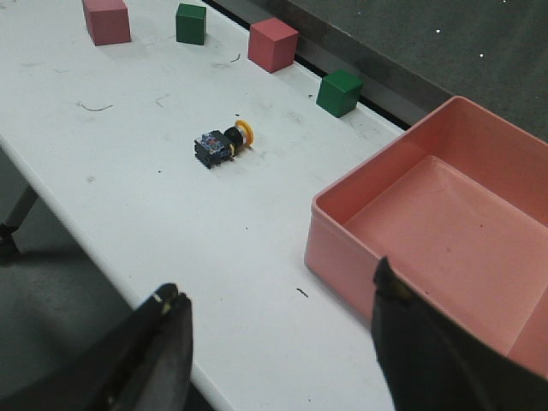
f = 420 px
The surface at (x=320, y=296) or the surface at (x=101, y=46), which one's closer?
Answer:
the surface at (x=320, y=296)
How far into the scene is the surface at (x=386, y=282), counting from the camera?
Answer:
0.106 m
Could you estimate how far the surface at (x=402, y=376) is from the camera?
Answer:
0.093 m
